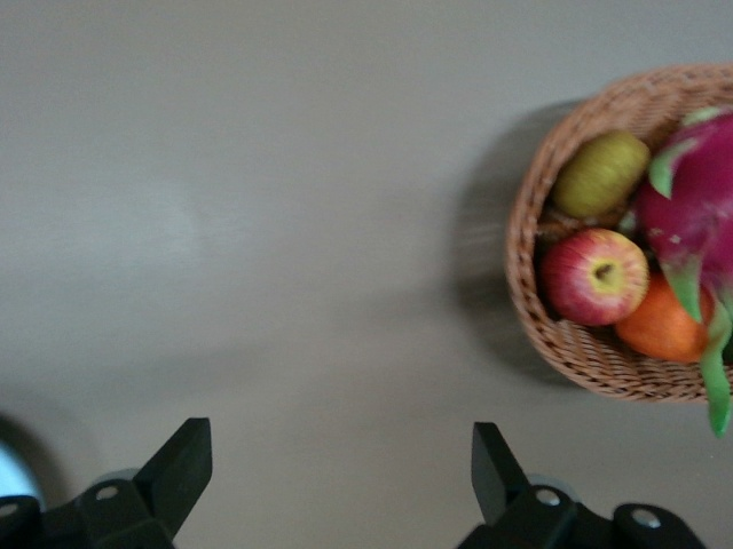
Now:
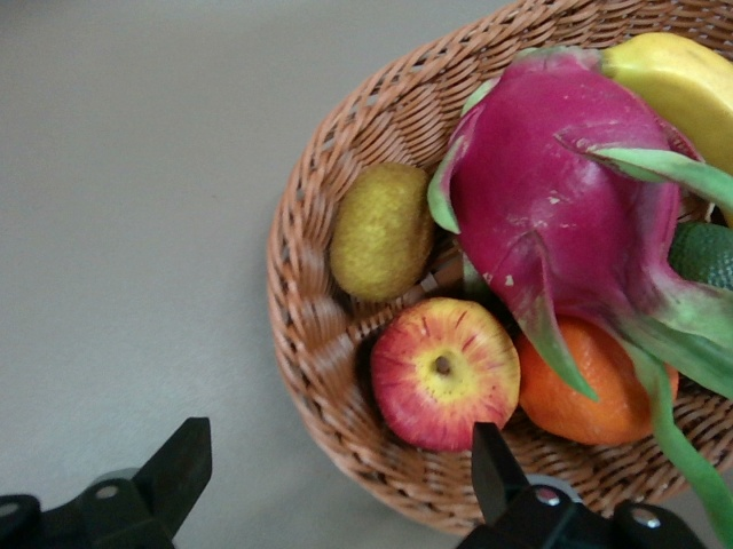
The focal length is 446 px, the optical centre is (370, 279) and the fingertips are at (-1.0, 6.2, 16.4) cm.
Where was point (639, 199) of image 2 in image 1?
out of view
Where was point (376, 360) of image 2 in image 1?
[564, 250]
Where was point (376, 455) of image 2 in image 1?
[538, 304]
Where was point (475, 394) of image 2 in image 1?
[616, 294]
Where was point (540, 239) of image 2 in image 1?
[715, 222]
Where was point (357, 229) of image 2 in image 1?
[599, 166]
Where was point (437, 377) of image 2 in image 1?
[594, 276]
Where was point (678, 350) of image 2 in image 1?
out of view
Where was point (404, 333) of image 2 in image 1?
[592, 241]
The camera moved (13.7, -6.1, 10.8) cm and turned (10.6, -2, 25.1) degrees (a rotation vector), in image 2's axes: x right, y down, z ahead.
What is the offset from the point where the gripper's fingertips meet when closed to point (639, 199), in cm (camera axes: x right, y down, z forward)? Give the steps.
Match in image 1: out of view, so can't triangulate
Depth ≈ 16.6 cm
Right of the camera ≈ 10.2 cm
Down from the camera ≈ -3.0 cm
Offset = (right, down, depth) - fingertips = (10.2, -3.0, 16.6) - (-1.0, 6.2, 16.4) = (11.2, -9.2, 0.2) cm
Between the fingers? no
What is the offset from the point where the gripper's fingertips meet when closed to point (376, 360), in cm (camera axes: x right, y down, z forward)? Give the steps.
Match in image 1: (564, 250)
Lens distortion: small
Without the rotation = (564, 250) rotated by (-10.6, 2, -25.1) degrees = (567, 247)
Parallax in x = 567 - 376 = 191 px
Pixels from centre = 567 - 370 = 197 px
Depth = (focal length · move right - pixels from centre · move ahead) / parallax = (446 · 13.7 - 197 · 10.8) / 191 = (6110.2 - 2127.6) / 191 = 3982.6 / 191 = 20.9 cm
Right of the camera = (x - centre x) · depth / focal length = (376 - 370) · 20.9 / 446 = 0.3 cm
Down from the camera = (y - centre y) · depth / focal length = (360 - 279) · 20.9 / 446 = 3.8 cm
Offset = (right, down, depth) - fingertips = (0.3, 3.8, 20.9) - (-1.0, 6.2, 16.4) = (1.3, -2.4, 4.5) cm
Between the fingers? no
